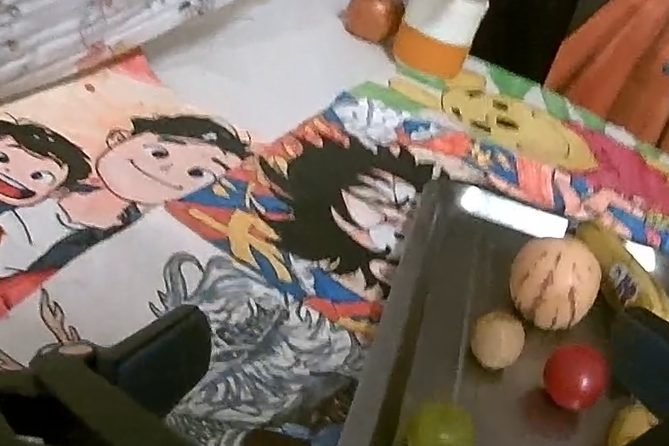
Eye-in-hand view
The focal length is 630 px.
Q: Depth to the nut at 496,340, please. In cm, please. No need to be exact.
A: 30 centimetres
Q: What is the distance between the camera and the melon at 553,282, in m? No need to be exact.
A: 0.33 metres
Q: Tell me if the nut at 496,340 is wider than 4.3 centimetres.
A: no
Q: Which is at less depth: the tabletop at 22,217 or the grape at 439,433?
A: the grape
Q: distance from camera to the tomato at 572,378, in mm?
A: 284 millimetres
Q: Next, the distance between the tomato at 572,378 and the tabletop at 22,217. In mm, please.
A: 282 millimetres
